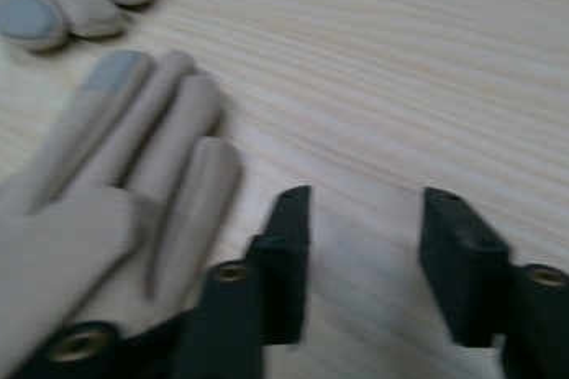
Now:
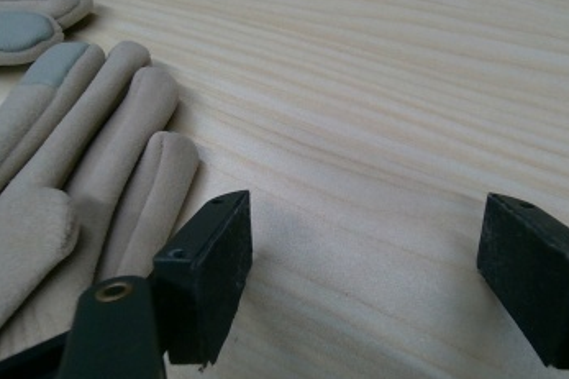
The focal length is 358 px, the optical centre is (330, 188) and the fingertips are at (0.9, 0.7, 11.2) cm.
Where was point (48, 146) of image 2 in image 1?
[108, 149]
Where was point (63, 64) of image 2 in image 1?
[117, 71]
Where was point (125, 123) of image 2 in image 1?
[174, 129]
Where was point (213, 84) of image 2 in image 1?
[253, 92]
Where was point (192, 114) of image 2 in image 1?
[233, 120]
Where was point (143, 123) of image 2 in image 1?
[190, 129]
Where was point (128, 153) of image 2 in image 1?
[177, 156]
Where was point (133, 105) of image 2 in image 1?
[181, 112]
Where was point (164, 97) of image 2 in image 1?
[209, 105]
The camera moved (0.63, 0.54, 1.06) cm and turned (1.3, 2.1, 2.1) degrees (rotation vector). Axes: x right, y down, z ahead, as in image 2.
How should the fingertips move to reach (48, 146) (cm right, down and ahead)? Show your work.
In image 1: (108, 149)
Lens distortion: small
Without the rotation = (108, 149) rotated by (-1.3, -2.1, -2.1) degrees = (89, 165)
Parallax in x = 89 - 48 = 41 px
Pixels from centre = 89 - 330 = -241 px
Depth = (focal length * move right - pixels from centre * move ahead) / parallax = (358 * 0.63 - (-241) * 1.06) / 41 = (225.54 - (-255.46)) / 41 = 481 / 41 = 11.7 cm
Right of the camera = (x - centre x) * depth / focal length = (48 - 330) * 11.7 / 358 = -9.2 cm
Down from the camera = (y - centre y) * depth / focal length = (146 - 188) * 11.7 / 358 = -1.4 cm
From the fingertips = (right, down, depth) - fingertips = (-9.2, -1.4, 11.7) - (0.9, 0.7, 11.2) = (-10.1, -2.1, 0.5) cm
Is that point where the fingertips would close? no
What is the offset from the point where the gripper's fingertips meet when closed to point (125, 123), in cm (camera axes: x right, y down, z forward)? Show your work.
In image 1: (174, 129)
Lens distortion: small
Without the rotation = (174, 129) rotated by (-1.3, -2.1, -2.1) degrees = (157, 142)
Parallax in x = 157 - 125 = 32 px
Pixels from centre = 157 - 330 = -173 px
Depth = (focal length * move right - pixels from centre * move ahead) / parallax = (358 * 0.63 - (-173) * 1.06) / 32 = (225.54 - (-183.38)) / 32 = 408.92 / 32 = 12.8 cm
Right of the camera = (x - centre x) * depth / focal length = (125 - 330) * 12.8 / 358 = -7.3 cm
Down from the camera = (y - centre y) * depth / focal length = (123 - 188) * 12.8 / 358 = -2.3 cm
From the fingertips = (right, down, depth) - fingertips = (-7.3, -2.3, 12.8) - (0.9, 0.7, 11.2) = (-8.2, -3.0, 1.6) cm
Is that point where the fingertips would close? no
